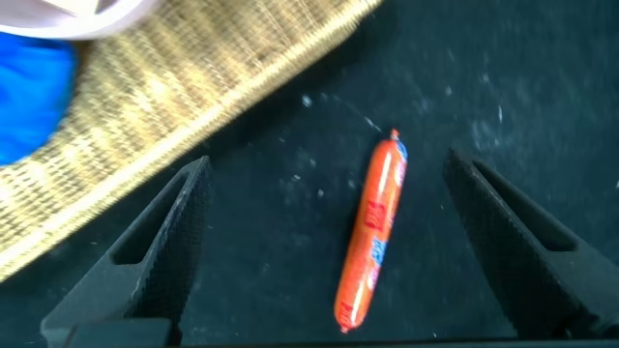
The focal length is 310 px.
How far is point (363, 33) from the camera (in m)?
0.261
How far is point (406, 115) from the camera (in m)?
0.273
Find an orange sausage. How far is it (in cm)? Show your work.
Pixel: (388, 164)
Edge pixels: (354, 227), (389, 236)
Size in pixels = √((389 - 354)² + (236 - 227)²) = 36 px
Physical size ≈ 2.9 cm
Depth = focal length × physical size / size in pixels = 310 × 2.9 / 36 = 25.0 cm
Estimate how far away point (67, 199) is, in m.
0.243
